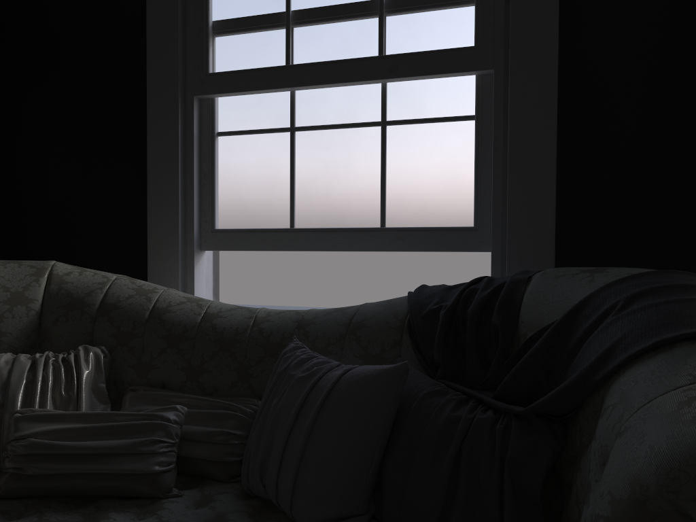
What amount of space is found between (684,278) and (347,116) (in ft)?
5.44

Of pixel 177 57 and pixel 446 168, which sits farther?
pixel 177 57

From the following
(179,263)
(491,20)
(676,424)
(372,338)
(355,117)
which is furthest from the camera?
(179,263)

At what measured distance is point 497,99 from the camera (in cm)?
237

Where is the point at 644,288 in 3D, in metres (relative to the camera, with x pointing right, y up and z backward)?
(0.66, -0.03, -1.34)

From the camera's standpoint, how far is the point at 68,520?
5.32ft

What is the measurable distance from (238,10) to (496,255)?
1607 millimetres

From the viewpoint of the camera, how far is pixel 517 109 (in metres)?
2.32

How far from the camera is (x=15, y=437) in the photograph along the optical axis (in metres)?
1.78

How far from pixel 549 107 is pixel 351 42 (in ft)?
2.91

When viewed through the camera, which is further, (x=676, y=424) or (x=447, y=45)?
(x=447, y=45)

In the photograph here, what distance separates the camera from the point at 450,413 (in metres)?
1.54

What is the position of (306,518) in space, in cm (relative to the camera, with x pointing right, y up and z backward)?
(-11, -63, -154)

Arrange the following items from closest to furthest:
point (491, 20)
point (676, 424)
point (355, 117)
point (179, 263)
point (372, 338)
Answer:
point (676, 424) → point (372, 338) → point (491, 20) → point (355, 117) → point (179, 263)

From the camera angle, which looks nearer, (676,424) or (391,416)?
(676,424)

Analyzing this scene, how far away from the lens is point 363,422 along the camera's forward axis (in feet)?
5.18

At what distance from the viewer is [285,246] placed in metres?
2.74

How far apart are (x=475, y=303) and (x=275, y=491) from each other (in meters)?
0.78

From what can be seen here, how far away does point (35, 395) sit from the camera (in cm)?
197

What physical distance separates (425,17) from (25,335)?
2.00m

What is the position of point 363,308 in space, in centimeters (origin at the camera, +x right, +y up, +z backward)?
(6, -13, -211)

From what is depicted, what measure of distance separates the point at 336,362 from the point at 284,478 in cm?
35

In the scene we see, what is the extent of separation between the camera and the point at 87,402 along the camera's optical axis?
2040 mm
